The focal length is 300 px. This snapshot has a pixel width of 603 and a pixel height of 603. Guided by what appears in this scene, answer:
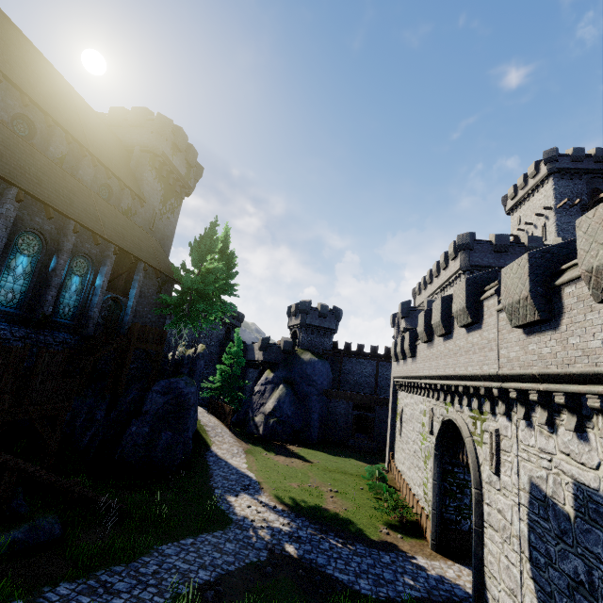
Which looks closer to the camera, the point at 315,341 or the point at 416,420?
the point at 416,420

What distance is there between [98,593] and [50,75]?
27.5m

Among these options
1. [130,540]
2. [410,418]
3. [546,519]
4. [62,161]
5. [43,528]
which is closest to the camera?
[546,519]

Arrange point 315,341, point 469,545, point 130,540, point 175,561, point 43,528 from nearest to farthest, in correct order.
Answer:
1. point 43,528
2. point 175,561
3. point 130,540
4. point 469,545
5. point 315,341

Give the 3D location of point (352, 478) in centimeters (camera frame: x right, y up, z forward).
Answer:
(409, -1408, 2403)

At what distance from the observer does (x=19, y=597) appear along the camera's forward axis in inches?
282

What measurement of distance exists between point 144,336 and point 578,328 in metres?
19.8

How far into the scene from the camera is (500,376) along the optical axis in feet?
31.6

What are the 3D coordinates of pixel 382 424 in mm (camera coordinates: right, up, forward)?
(9571, -14439, 35406)

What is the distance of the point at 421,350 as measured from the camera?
19406 mm

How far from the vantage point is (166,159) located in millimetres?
27938

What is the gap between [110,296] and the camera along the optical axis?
63.8ft

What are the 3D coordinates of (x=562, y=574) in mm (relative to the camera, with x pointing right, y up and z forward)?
(6086, -6372, 7043)

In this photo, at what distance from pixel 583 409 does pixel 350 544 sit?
12600mm

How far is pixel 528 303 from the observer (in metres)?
7.84

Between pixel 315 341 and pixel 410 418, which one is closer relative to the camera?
pixel 410 418

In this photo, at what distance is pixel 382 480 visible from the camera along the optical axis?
78.0ft

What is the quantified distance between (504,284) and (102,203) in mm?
22768

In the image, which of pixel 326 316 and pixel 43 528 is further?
pixel 326 316

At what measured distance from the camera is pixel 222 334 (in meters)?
54.9

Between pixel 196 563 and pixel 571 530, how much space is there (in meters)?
11.3

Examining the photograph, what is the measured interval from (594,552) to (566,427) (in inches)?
94.6

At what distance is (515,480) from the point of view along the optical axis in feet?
29.8
